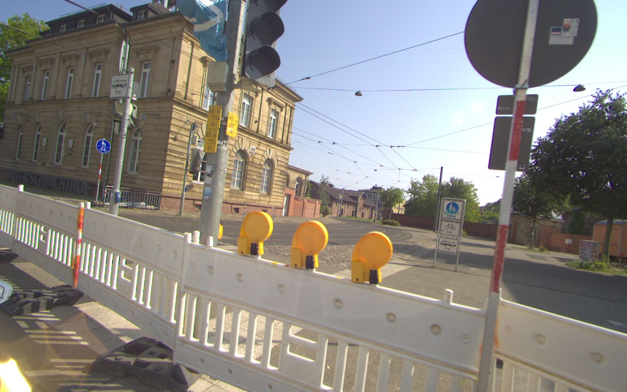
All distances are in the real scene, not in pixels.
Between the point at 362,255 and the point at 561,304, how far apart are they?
18.3ft

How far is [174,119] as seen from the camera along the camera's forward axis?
17694 mm

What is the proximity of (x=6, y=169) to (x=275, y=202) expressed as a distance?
21888mm

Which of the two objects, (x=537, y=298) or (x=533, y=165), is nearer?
(x=533, y=165)

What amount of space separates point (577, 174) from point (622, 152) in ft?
5.83

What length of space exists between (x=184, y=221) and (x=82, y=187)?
33.2 ft

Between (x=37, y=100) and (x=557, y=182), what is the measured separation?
33615mm

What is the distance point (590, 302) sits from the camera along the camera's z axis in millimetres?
7855

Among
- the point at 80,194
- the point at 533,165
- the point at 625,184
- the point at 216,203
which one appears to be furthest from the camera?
the point at 80,194

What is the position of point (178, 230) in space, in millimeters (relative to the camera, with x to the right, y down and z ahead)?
(-4563, 827, 10762)

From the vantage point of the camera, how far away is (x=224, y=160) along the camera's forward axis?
9.07 feet

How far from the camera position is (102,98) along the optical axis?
19466 mm

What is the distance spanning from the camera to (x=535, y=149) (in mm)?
1598

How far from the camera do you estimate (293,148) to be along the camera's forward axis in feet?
92.3

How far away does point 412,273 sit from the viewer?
27.1ft

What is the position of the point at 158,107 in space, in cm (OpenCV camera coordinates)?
(-875, -523, 1802)

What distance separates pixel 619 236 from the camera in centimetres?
2062

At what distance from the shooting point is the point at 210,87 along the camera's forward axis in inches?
109

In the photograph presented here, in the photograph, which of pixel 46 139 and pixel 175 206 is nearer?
pixel 175 206

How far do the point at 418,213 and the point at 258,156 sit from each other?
4190 centimetres

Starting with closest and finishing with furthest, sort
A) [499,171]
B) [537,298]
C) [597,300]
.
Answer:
1. [499,171]
2. [537,298]
3. [597,300]

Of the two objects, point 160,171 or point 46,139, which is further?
point 46,139

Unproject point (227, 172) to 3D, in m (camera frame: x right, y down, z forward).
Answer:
(-0.77, -0.27, 2.83)
